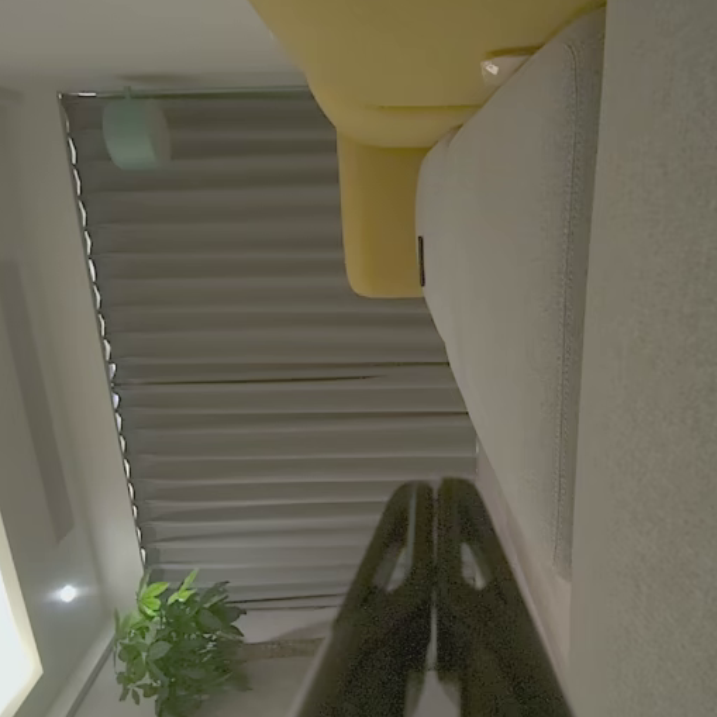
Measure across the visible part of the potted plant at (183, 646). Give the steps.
Physical size ≈ 72.6 cm
Endpoints: (122, 695), (235, 606)
Size in pixels = √((235 - 122)² + (695 - 606)²) = 144 px
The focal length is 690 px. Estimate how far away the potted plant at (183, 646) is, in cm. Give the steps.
Distance from the camera = focal length × physical size / size in pixels = 690 × 72.6 / 144 = 347.9 cm
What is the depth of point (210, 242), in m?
3.807
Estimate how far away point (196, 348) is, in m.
3.994
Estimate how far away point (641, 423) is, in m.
0.302
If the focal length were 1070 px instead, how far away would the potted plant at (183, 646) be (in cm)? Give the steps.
Distance from the camera = focal length × physical size / size in pixels = 1070 × 72.6 / 144 = 539.5 cm
